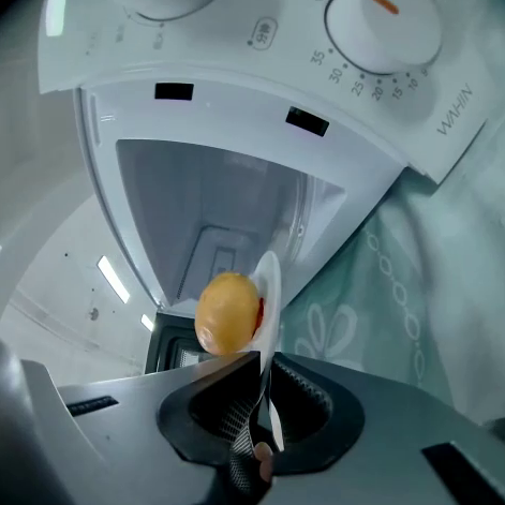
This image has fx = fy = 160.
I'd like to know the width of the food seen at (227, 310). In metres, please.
About 0.058 metres.
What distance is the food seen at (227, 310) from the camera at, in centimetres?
About 14.2 centimetres.
